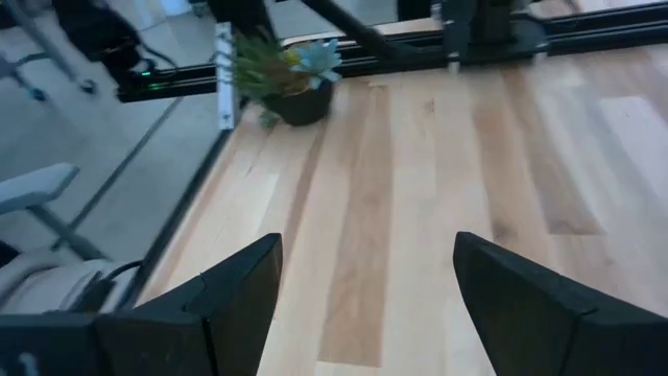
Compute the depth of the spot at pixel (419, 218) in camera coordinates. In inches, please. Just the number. 12.5
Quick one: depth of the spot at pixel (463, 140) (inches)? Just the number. 14.7
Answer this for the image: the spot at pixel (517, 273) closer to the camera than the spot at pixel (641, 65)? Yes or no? Yes
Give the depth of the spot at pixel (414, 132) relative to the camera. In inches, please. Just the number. 15.8
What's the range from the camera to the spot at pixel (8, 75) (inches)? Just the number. 110.2
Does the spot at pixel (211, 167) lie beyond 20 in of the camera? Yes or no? No
